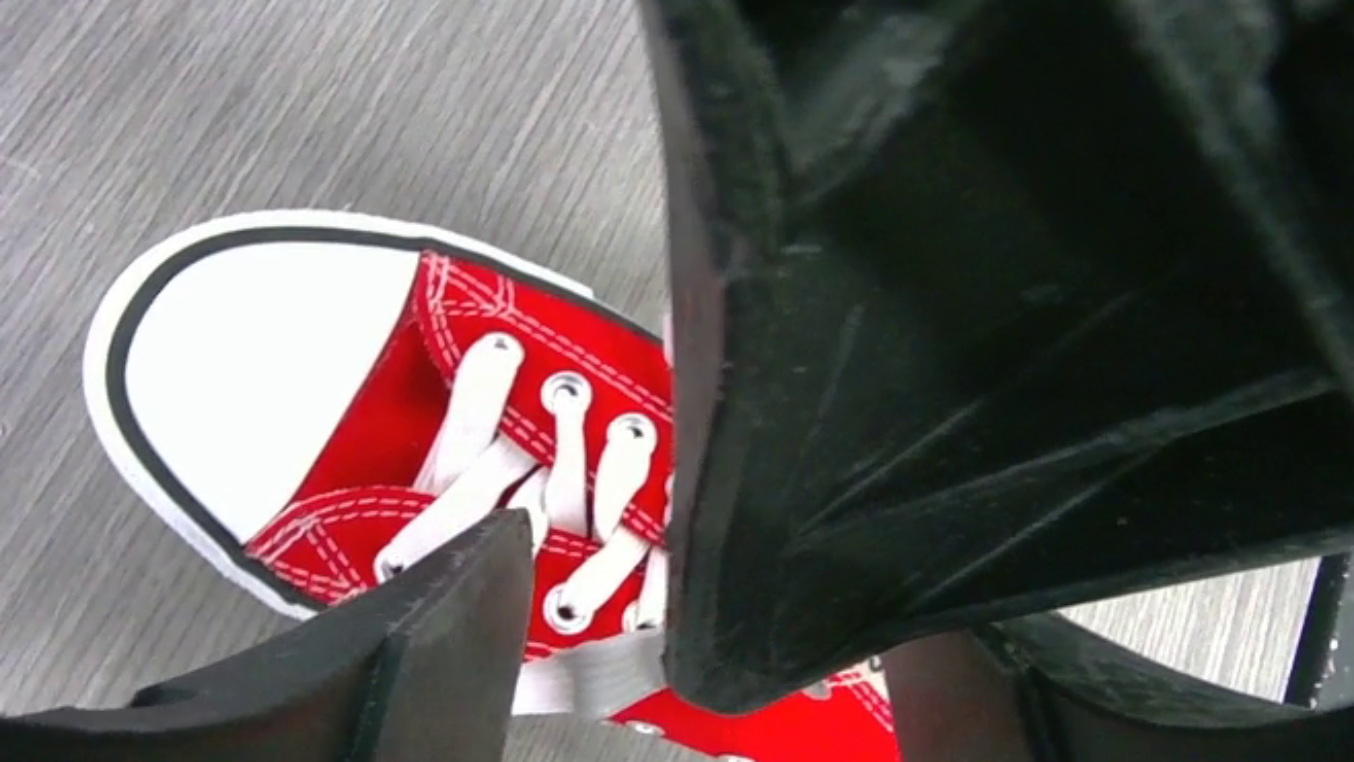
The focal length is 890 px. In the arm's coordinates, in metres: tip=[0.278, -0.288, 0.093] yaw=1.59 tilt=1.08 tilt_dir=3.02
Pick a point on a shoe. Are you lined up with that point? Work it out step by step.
Shoe: at (359, 382)
Spot straight below the gripper: (694, 533)
Gap right in the picture ≈ -0.058 m
Gap up in the picture ≈ 0.029 m
Picture right, in the arm's axes = (cos(yaw), sin(yaw)) = (cos(1.59), sin(1.59)) = (-0.019, 1.000)
Picture up, in the arm's axes = (-sin(yaw), cos(yaw)) = (-1.000, -0.019)
Move = gap right × picture right + gap up × picture up = -0.058 × (-0.019, 1.000) + 0.029 × (-1.000, -0.019) = (-0.028, -0.059) m
New position = tip + move = (0.278, -0.288) + (-0.028, -0.059) = (0.250, -0.347) m
Distance to move = √((-0.028)² + (-0.059)²) = 0.065 m
Lined up (within 0.02 m)? 0.065 ≥ 0.02, so no
